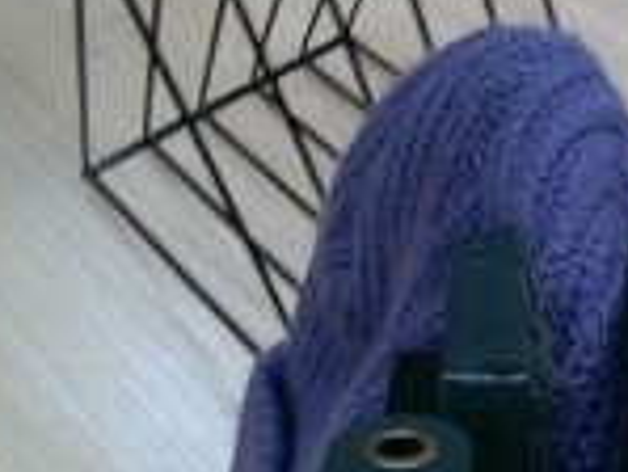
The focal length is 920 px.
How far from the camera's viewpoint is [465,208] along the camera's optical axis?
12.5 cm

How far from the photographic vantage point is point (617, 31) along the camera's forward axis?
19.58 inches

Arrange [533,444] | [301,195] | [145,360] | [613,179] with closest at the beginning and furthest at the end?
1. [533,444]
2. [613,179]
3. [145,360]
4. [301,195]

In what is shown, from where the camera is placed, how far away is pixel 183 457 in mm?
357

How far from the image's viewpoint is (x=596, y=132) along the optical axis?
0.12 meters

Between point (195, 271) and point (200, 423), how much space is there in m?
0.07

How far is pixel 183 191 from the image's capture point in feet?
1.47

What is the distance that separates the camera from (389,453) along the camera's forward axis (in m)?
0.07

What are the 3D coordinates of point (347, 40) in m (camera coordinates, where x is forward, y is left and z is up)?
(0.390, -0.015, 0.082)

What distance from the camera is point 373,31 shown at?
514 millimetres

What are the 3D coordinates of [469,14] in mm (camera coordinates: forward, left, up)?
(517, -89, 126)

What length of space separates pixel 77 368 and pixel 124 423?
34mm

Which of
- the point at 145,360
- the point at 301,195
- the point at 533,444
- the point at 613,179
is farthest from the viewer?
the point at 301,195

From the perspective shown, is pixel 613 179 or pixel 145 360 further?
pixel 145 360

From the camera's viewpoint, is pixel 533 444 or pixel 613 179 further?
pixel 613 179

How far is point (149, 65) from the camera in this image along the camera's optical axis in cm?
50.3

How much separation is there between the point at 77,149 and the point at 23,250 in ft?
0.21

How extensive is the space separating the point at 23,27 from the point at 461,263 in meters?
0.49

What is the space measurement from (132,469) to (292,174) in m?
0.16

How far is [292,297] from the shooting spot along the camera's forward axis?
1.304ft

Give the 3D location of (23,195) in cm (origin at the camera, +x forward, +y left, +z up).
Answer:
(45.4, 12.9, 1.8)

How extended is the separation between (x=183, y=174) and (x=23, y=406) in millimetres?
129
